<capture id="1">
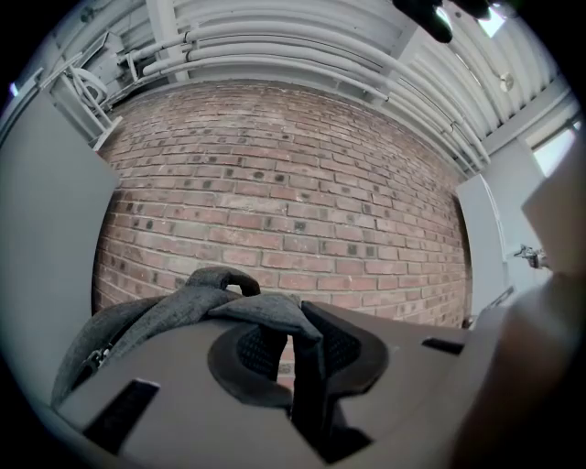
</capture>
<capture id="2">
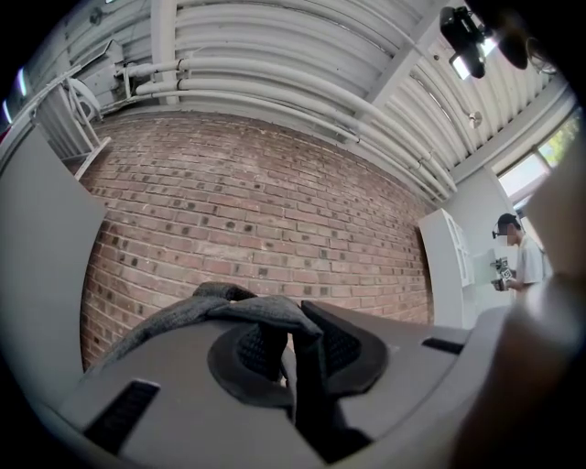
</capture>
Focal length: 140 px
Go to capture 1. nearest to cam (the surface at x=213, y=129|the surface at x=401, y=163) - the surface at x=213, y=129
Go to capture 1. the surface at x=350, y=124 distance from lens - 27 in
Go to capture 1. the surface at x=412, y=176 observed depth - 26 in
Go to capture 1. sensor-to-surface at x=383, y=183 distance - 23 in
